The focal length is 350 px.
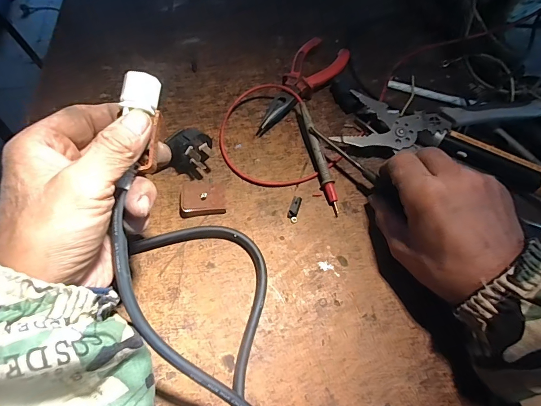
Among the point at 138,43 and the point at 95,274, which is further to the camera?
the point at 138,43

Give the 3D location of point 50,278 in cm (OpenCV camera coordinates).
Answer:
(-11.1, 3.8, 17.1)

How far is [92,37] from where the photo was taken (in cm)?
42.6

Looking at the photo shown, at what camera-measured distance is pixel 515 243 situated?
0.25 metres

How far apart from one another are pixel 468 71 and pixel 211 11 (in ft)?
1.04

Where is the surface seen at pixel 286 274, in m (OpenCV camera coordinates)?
(0.013, 0.062, 0.302)

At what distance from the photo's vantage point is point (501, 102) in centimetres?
39.2

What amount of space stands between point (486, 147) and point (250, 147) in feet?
0.74

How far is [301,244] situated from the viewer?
31.5cm

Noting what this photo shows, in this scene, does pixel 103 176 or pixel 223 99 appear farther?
pixel 223 99

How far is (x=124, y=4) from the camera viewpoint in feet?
1.50

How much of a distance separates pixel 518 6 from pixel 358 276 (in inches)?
15.57

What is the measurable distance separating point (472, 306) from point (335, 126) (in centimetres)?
21.8

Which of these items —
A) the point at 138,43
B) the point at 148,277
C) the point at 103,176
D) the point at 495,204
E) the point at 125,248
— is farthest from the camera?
the point at 138,43

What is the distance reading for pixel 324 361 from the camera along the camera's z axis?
269 mm

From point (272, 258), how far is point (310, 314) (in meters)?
0.06

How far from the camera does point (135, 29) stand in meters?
0.43

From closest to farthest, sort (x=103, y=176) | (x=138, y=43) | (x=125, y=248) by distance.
(x=103, y=176) → (x=125, y=248) → (x=138, y=43)

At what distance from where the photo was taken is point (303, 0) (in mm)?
475

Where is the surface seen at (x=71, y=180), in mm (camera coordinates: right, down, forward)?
(-101, -11, 175)

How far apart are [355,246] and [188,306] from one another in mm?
154

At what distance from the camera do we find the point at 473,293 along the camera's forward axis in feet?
0.77

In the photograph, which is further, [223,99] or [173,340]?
[223,99]
